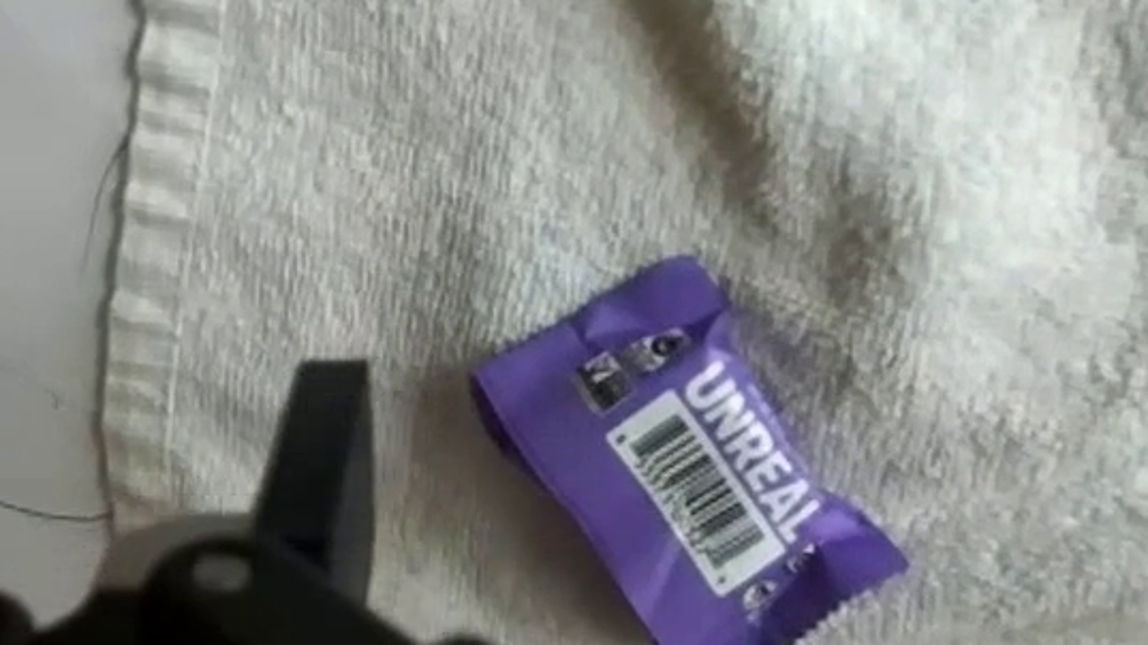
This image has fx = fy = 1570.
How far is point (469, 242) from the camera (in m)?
0.273
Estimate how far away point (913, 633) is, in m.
0.273
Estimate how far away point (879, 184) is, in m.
0.245
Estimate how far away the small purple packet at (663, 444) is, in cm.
26.3
